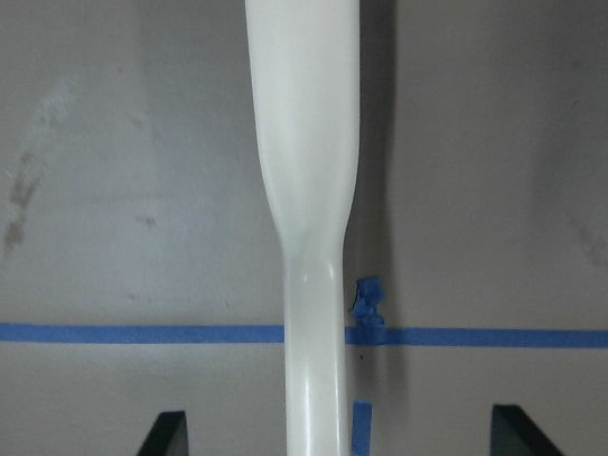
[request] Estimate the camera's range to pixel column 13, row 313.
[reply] 287 mm.
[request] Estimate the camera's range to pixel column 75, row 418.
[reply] 298 mm.
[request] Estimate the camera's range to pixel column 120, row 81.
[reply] 259 mm.
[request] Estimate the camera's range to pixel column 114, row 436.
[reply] 299 mm.
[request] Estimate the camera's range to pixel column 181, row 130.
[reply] 261 mm.
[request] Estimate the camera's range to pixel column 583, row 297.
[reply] 266 mm.
